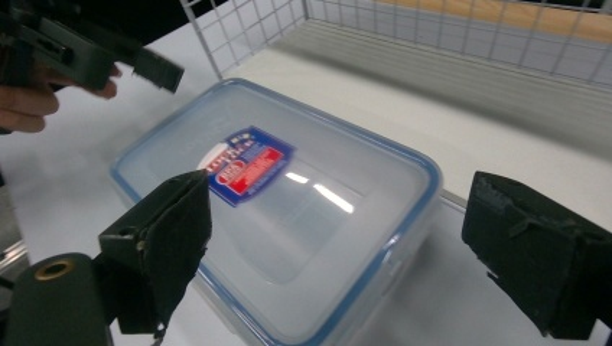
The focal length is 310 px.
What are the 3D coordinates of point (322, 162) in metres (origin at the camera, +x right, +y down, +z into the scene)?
(0.010, -0.006, 0.176)

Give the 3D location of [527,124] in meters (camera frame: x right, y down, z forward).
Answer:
(0.169, -0.036, 0.237)

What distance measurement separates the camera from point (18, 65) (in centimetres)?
22.2

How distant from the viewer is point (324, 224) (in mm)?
151

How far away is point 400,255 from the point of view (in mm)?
145

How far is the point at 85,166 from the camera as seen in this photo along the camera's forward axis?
1.076 ft

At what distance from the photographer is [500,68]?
0.934 ft

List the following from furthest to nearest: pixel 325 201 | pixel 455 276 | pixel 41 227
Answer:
pixel 41 227
pixel 455 276
pixel 325 201

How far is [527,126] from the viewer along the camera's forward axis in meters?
0.235

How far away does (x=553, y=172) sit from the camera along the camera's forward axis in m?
0.207

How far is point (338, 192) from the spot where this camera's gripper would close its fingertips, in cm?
4.9

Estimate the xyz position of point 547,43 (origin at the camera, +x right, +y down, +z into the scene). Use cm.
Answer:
(23.4, -12.5, 30.1)

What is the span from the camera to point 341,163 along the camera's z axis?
0.173 meters

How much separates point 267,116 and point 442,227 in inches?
5.50

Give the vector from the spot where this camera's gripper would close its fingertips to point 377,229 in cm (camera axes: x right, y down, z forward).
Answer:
(2.4, 2.0, 3.2)

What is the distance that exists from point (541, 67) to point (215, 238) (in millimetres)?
314

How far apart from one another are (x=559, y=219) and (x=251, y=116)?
0.602 feet

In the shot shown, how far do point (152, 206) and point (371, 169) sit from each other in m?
0.119

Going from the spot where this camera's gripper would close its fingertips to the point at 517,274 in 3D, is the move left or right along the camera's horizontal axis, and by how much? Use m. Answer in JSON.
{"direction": "right", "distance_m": 0.038}

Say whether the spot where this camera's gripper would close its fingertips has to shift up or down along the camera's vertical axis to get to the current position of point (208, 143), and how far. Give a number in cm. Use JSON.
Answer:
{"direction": "up", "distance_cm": 2.6}

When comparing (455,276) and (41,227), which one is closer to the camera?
(455,276)

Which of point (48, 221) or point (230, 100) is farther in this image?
point (48, 221)

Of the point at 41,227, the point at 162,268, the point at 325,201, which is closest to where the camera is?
the point at 162,268

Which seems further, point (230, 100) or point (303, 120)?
point (230, 100)

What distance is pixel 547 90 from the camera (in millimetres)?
255

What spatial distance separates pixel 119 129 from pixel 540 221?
40.2 cm

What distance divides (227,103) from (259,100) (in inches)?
1.00
